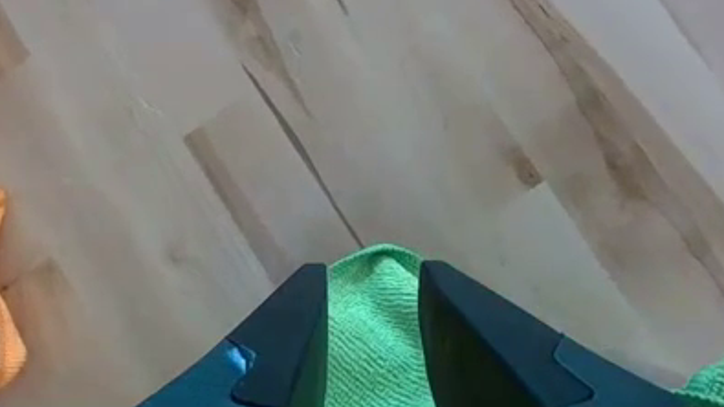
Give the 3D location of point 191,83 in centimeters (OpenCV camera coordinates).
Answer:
(-8.4, -5.9, 28.8)

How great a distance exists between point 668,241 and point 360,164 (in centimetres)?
14.3

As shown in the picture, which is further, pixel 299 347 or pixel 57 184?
pixel 57 184

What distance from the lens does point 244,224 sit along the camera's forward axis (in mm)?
285

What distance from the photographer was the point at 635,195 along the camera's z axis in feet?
0.906

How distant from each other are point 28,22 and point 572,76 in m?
0.269

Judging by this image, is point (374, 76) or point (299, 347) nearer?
point (299, 347)

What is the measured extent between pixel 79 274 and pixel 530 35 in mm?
246

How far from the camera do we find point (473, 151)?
28.0 cm

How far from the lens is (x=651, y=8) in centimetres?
27.6

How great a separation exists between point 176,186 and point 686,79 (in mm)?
242

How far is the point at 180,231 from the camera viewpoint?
28.7 centimetres

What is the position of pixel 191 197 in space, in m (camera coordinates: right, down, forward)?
(-0.083, -0.003, 0.287)

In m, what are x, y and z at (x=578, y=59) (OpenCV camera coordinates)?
(0.099, -0.066, 0.278)

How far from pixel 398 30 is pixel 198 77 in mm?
99

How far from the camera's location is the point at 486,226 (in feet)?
0.916

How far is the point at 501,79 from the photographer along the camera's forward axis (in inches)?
11.02

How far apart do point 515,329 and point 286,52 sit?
232 mm

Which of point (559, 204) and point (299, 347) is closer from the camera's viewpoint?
point (299, 347)

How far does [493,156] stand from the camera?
280 mm

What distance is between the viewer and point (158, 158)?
0.945ft
